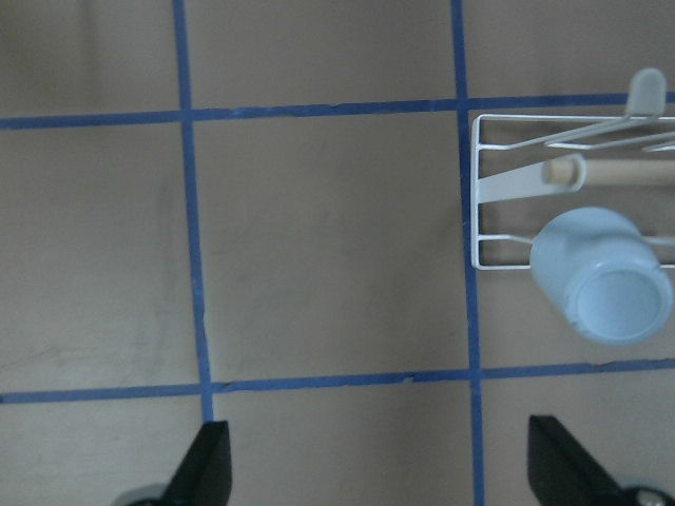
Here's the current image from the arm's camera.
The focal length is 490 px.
the cup at (594, 264) real width: 6.1 cm.
the cup at (594, 264) camera range: 27.7 cm.
